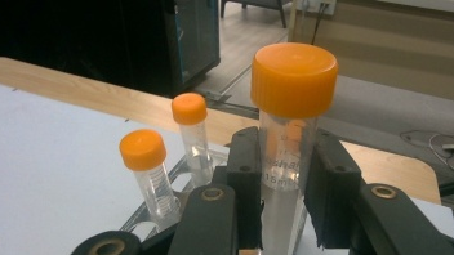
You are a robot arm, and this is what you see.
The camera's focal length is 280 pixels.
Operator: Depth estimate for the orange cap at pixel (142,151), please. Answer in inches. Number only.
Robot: 5
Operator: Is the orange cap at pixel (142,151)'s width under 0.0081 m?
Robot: no
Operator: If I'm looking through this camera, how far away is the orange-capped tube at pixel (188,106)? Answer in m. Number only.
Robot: 0.17
